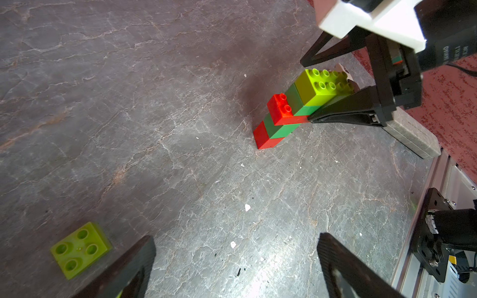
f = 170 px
In image terms, is the part-built spoon at pixel (289,113) left of the end effector? (Y/N)
Answer:
N
Moving forward 6.1 cm along where it's aimed, does the hand stay short of the loose lime brick at pixel (80,248)? (Y/N)
Answer:
N
Estimate how far the loose lime brick at pixel (80,248) sits to the left or right of the gripper tips.
Answer:
14.3 cm left
How far forward of the tool tip is the part-built spoon at pixel (289,113), along the tool axis?
Answer:
13.7 cm
